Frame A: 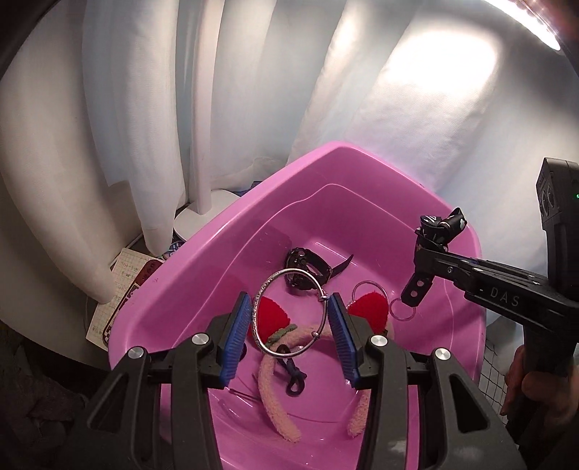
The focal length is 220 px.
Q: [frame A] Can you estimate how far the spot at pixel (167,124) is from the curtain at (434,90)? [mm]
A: 309 mm or so.
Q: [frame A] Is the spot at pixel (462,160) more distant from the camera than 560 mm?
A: no
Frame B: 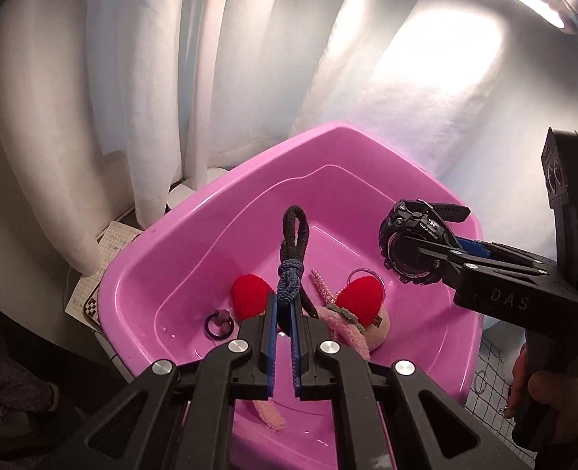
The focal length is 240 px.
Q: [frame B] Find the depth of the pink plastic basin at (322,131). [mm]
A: About 273 mm.
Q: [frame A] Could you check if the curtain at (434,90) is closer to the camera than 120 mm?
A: no
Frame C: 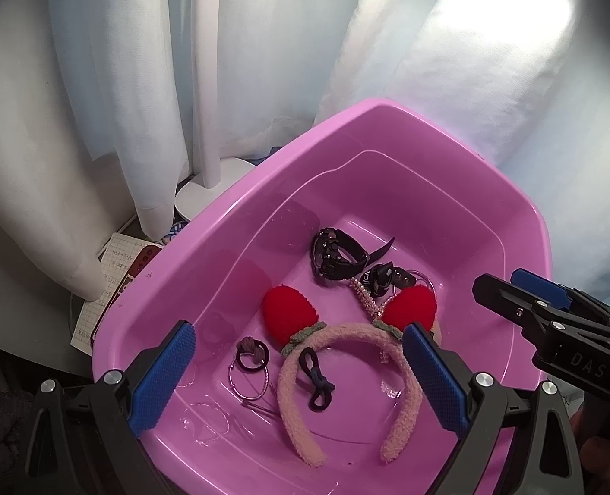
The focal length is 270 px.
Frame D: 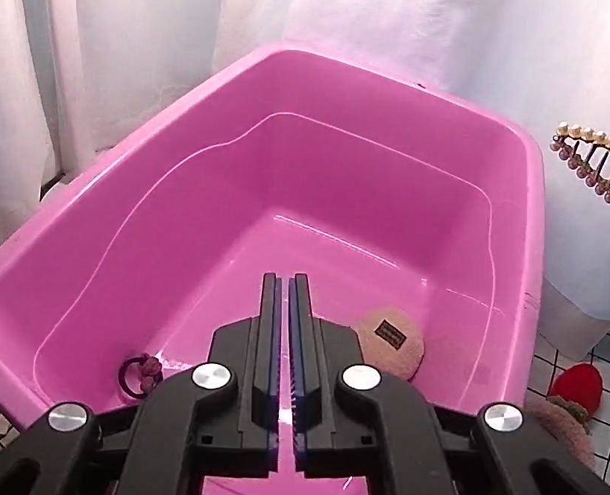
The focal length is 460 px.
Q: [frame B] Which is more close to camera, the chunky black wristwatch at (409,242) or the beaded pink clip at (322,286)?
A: Closer: the chunky black wristwatch
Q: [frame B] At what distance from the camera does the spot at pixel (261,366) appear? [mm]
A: Roughly 71 mm from the viewpoint.
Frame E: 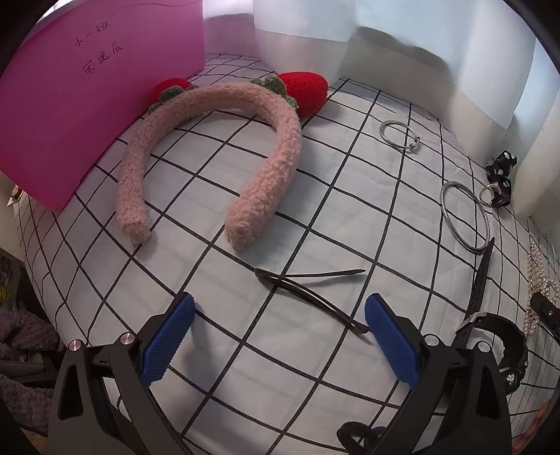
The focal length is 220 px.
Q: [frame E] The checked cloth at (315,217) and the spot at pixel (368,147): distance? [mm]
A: About 91 mm, straight-line.
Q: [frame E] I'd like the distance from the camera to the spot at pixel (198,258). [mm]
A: The depth is 125 mm.
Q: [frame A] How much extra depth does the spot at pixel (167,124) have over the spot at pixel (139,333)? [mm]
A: It's 94 mm farther away.
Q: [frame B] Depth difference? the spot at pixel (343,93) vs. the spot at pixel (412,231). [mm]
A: That's about 169 mm.
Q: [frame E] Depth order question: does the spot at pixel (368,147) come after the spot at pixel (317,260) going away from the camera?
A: yes
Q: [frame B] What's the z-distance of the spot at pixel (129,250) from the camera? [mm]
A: Maybe 128 mm.
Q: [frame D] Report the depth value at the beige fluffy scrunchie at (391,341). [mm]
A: Roughly 363 mm.
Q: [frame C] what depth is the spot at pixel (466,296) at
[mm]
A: Around 297 mm.
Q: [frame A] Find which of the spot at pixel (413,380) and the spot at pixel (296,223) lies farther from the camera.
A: The spot at pixel (296,223), it's more distant.
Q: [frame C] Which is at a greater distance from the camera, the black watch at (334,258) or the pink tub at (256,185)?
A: It's the black watch.
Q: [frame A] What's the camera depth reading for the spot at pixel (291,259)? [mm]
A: The camera is 321 mm from the spot at pixel (291,259).
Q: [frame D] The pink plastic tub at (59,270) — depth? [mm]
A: The camera is 233 mm from the pink plastic tub at (59,270).
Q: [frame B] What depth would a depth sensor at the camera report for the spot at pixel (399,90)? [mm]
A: 241 mm.
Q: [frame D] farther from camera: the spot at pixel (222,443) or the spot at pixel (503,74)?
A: the spot at pixel (503,74)
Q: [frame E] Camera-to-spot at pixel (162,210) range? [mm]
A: Approximately 139 mm.
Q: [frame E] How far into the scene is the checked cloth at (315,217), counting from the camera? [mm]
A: Roughly 138 mm from the viewpoint.
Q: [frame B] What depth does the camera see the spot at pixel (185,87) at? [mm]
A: 257 mm or so.
